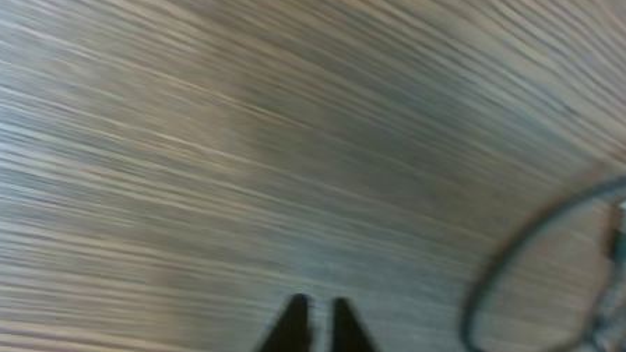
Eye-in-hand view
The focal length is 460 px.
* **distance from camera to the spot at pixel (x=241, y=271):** 5.8 in
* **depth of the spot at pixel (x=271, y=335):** 2.9 in
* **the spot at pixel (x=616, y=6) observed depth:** 5.6 in
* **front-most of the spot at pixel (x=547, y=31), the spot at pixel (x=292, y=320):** the spot at pixel (x=292, y=320)
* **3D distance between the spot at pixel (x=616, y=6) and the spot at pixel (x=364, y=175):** 3.9 in
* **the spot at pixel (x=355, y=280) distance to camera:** 6.4 in
